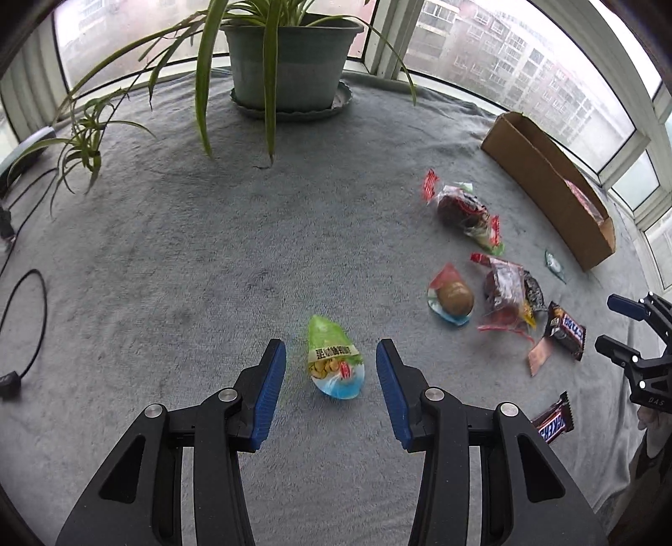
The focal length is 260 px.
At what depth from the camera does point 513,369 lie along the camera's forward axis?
161mm

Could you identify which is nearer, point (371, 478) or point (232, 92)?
point (371, 478)

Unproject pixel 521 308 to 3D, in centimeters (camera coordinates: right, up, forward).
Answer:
(13.8, -2.1, 14.9)

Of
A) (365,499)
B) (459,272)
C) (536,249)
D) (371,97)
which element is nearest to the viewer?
(365,499)

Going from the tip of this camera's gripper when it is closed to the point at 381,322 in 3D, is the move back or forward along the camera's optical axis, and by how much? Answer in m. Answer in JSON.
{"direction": "forward", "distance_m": 0.032}

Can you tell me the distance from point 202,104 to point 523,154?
0.363m

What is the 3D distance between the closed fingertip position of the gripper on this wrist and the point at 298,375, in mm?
30

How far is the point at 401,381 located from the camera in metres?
0.082

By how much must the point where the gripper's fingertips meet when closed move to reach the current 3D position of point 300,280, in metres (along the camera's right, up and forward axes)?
(-0.019, 0.034, 0.036)

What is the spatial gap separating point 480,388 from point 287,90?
309mm

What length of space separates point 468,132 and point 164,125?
418 mm

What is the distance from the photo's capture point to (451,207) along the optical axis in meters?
0.192

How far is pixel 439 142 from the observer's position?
10.63 inches

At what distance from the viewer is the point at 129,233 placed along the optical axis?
0.521 ft

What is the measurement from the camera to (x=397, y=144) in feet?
0.820

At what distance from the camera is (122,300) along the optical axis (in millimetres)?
138

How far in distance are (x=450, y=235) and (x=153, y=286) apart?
0.237 meters

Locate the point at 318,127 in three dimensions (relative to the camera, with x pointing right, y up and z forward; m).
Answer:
(-0.013, 0.162, 0.241)

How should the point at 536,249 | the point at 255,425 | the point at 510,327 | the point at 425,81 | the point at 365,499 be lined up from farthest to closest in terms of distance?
the point at 425,81
the point at 536,249
the point at 510,327
the point at 365,499
the point at 255,425

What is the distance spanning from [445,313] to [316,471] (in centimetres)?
13.4

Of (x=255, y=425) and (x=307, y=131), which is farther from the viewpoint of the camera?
(x=307, y=131)

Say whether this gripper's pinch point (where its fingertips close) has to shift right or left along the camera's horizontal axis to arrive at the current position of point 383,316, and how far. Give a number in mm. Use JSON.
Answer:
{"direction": "right", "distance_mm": 34}

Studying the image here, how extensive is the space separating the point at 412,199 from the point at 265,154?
0.140 meters

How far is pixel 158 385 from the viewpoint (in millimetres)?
122

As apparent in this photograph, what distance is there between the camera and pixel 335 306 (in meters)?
0.162

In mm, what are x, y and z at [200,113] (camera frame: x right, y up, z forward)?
(-94, 121, 142)

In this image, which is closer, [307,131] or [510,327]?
[510,327]
